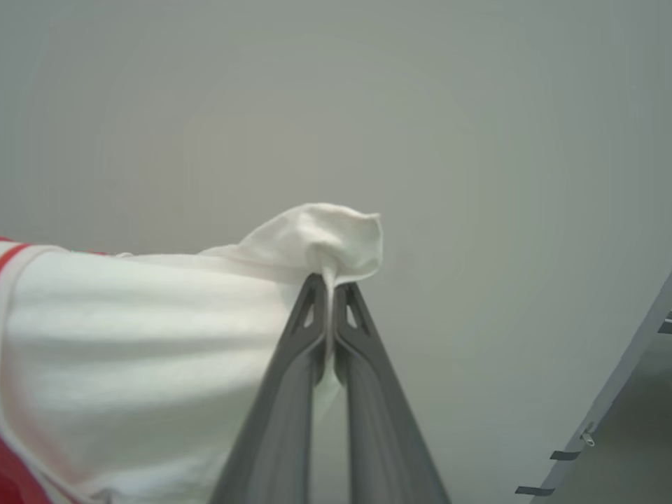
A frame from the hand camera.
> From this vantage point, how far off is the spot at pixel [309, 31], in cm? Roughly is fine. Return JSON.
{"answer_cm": 29}
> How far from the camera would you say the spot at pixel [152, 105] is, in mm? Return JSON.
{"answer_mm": 313}
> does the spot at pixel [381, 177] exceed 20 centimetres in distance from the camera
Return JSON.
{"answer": true}
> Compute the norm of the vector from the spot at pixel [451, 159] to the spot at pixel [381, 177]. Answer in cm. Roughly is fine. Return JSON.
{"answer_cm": 7}
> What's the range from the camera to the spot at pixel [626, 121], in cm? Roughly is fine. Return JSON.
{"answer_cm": 31}
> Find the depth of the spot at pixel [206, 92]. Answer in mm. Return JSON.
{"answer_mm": 308}
